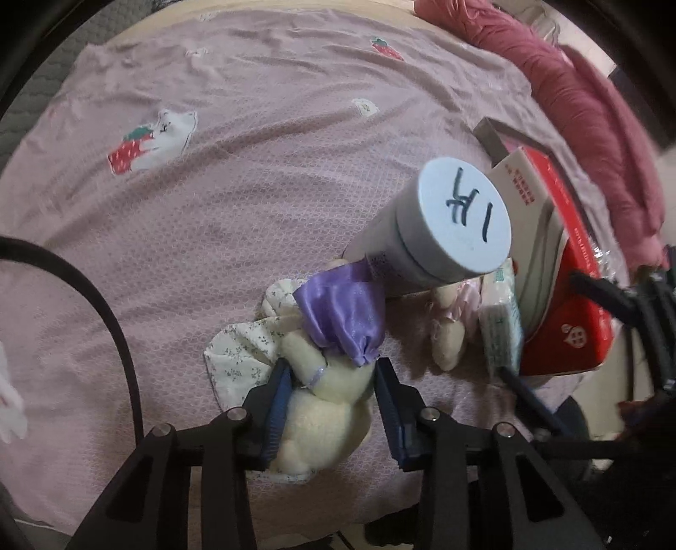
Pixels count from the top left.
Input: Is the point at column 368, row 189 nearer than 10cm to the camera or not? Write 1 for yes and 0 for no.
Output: 0
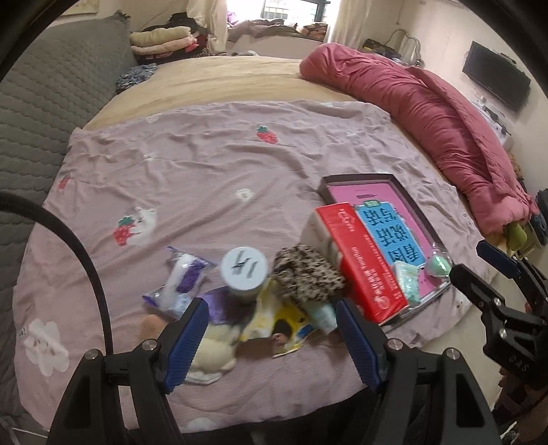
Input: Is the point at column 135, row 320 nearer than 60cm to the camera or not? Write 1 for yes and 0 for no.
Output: 1
